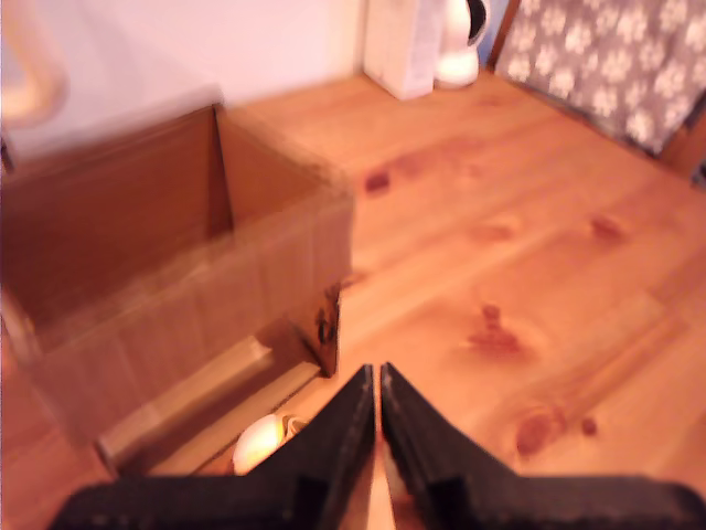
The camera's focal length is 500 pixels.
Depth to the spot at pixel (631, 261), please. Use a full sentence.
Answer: The distance from the camera to the spot at pixel (631, 261) is 465 millimetres.
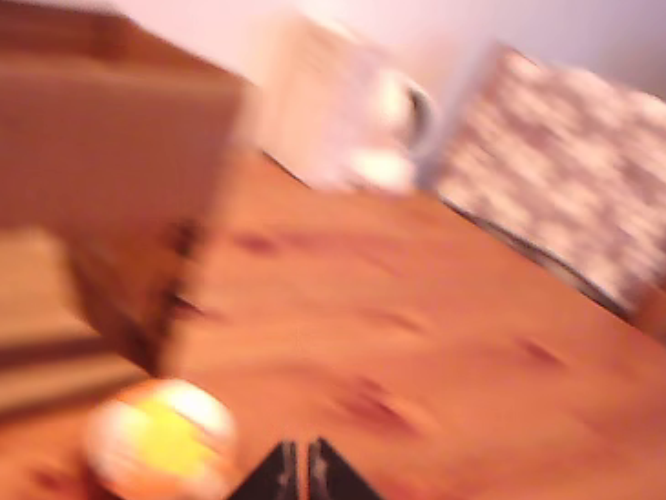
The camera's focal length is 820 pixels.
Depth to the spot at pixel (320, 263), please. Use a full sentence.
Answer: The distance from the camera to the spot at pixel (320, 263) is 645 millimetres.
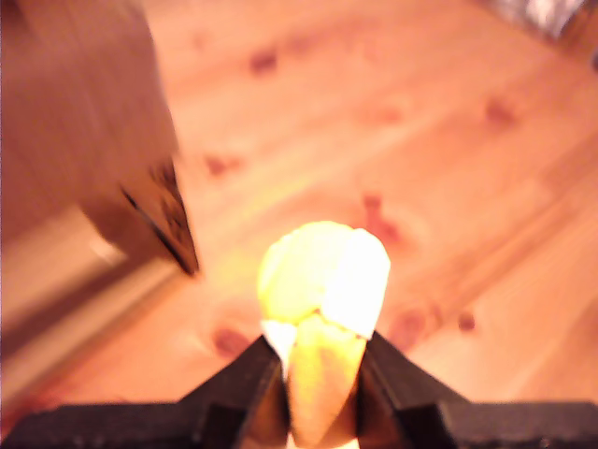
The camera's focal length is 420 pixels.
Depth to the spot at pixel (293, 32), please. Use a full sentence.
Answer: The distance from the camera to the spot at pixel (293, 32) is 501 millimetres.
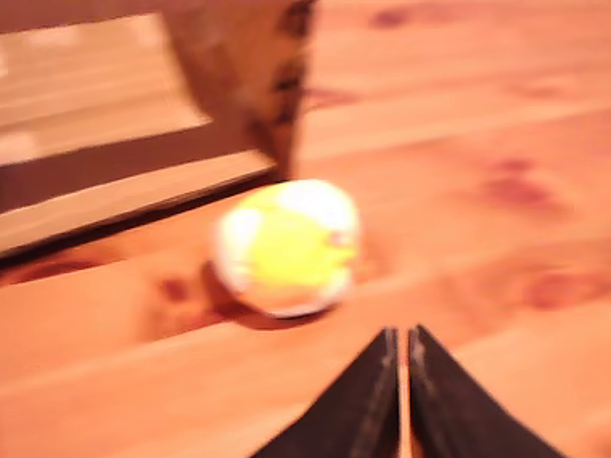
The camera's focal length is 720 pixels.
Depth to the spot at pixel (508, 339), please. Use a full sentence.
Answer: The distance from the camera to the spot at pixel (508, 339) is 307 millimetres.
